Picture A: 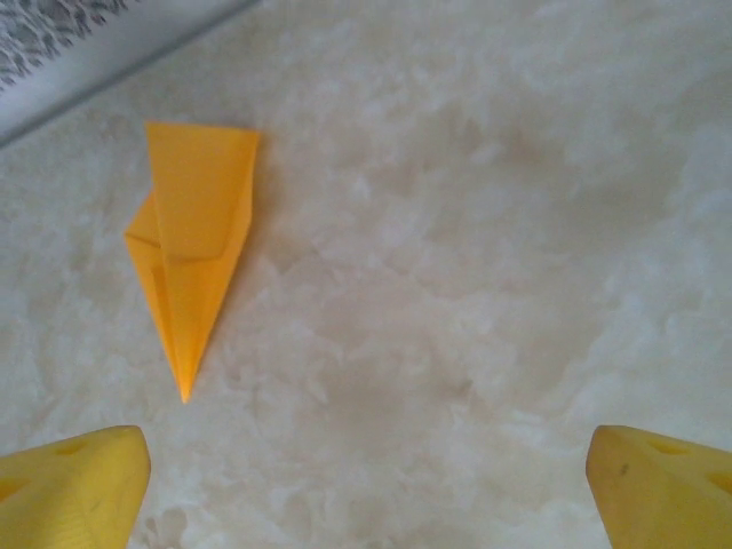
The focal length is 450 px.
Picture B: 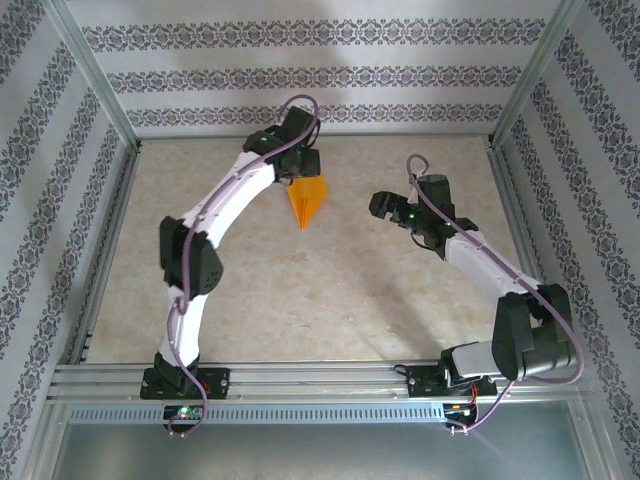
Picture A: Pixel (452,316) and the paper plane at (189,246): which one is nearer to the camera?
Pixel (452,316) is nearer the lens.
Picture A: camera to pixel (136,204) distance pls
0.411 m, roughly.
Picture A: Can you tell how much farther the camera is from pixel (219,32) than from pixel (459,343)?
by 0.188 m
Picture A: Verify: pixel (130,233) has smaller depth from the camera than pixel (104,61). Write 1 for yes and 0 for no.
1
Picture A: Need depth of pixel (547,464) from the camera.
Its depth is about 0.199 m.
